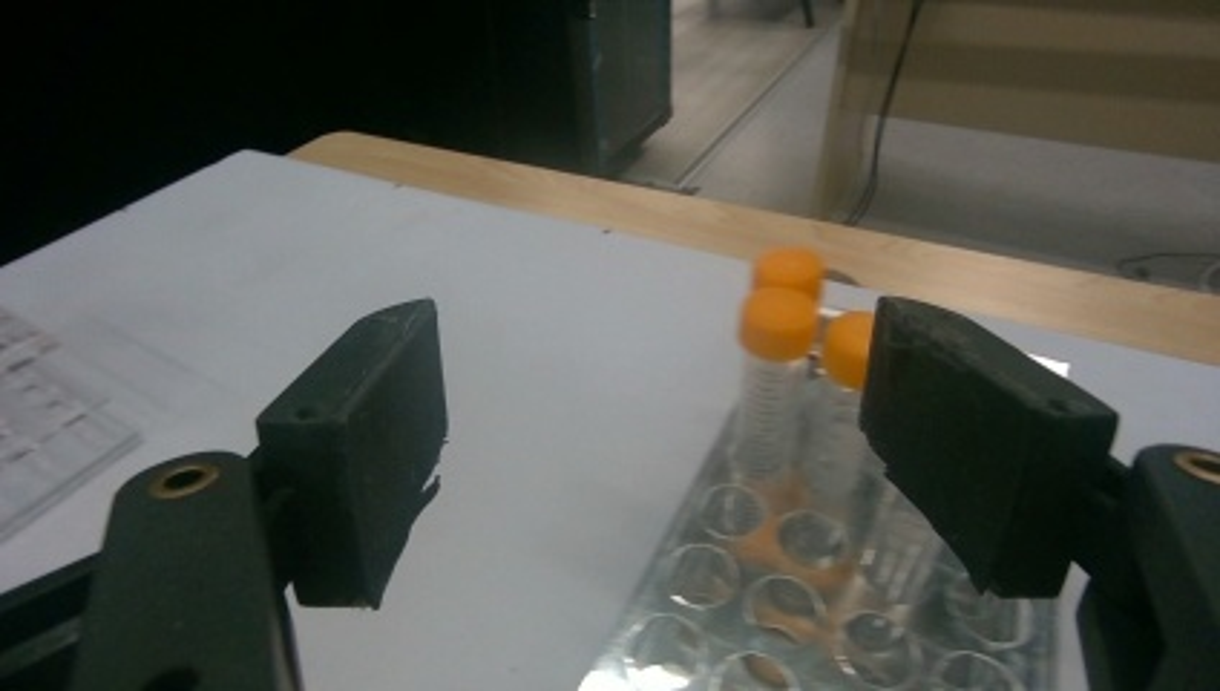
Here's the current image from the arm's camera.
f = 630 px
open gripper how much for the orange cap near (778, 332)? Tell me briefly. Width-wise, the orange cap near (778, 332) comes in at 19 mm.
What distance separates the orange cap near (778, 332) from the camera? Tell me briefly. The z-distance from the camera to the orange cap near (778, 332) is 164 mm.
